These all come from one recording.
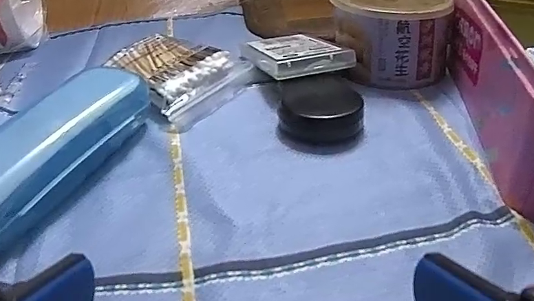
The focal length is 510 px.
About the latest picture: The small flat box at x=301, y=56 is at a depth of 0.319 metres.
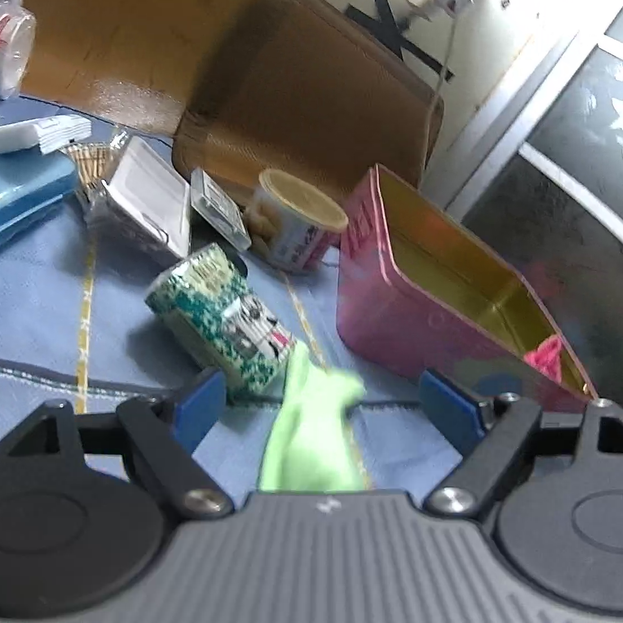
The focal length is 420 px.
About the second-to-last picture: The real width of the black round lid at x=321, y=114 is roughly 0.047 metres.
